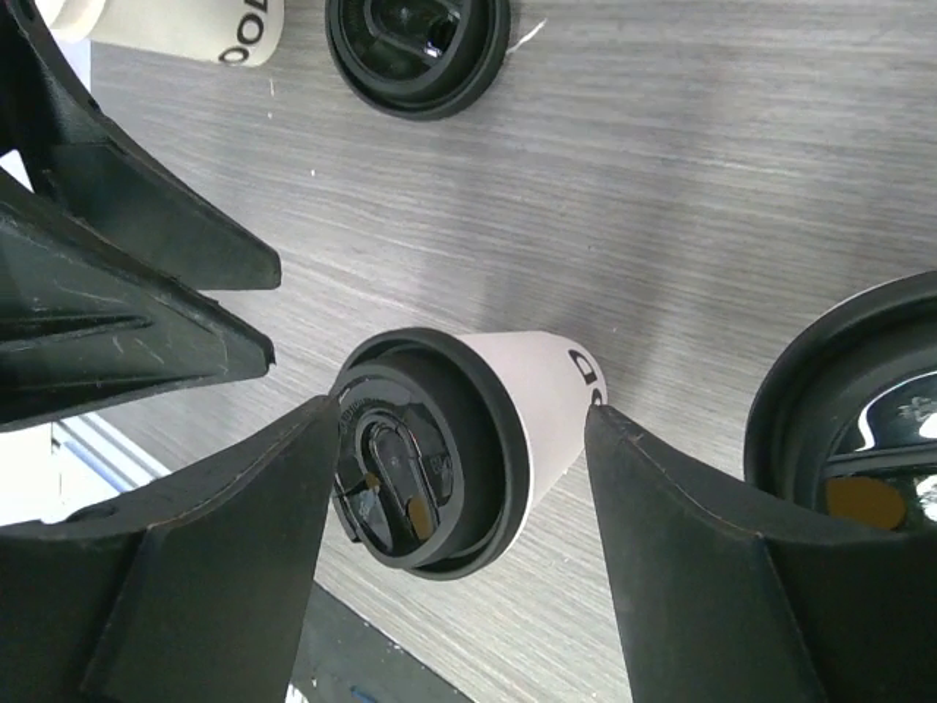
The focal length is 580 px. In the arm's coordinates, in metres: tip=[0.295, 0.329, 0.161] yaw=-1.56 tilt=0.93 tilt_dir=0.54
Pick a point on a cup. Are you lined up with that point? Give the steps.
Cup: pixel (463, 428)
Going straight down, the gripper lands at: (637, 362)
Gap right in the picture ≈ -0.014 m
Gap up in the picture ≈ -0.009 m
Picture right, in the arm's axes = (cos(yaw), sin(yaw)) = (cos(-1.56), sin(-1.56)) = (0.011, -1.000)
Picture up, in the arm's axes = (-sin(yaw), cos(yaw)) = (1.000, 0.011)
Move = gap right · picture right + gap up · picture up = -0.014 · (0.011, -1.000) + (-0.009) · (1.000, 0.011) = (-0.009, 0.014) m
Goal = tip + move = (0.295, 0.329) + (-0.009, 0.014) = (0.286, 0.343) m
Length of the move = √((-0.009)² + 0.014²) = 0.017 m
Lined up (within 0.02 m)? 0.017 < 0.02, so yes
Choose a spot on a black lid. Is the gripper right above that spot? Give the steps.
Black lid: pixel (420, 59)
Going straight down, the gripper lands at: (637, 362)
Gap right in the picture ≈ -0.091 m
Gap up in the picture ≈ 0.141 m
Picture right, in the arm's axes = (cos(yaw), sin(yaw)) = (cos(-1.56), sin(-1.56)) = (0.011, -1.000)
Picture up, in the arm's axes = (-sin(yaw), cos(yaw)) = (1.000, 0.011)
Move = gap right · picture right + gap up · picture up = -0.091 · (0.011, -1.000) + 0.141 · (1.000, 0.011) = (0.140, 0.093) m
Goal = tip + move = (0.295, 0.329) + (0.140, 0.093) = (0.435, 0.422) m
Length of the move = √(0.140² + 0.093²) = 0.168 m
Lined up (within 0.02 m)? 0.168 ≥ 0.02, so no
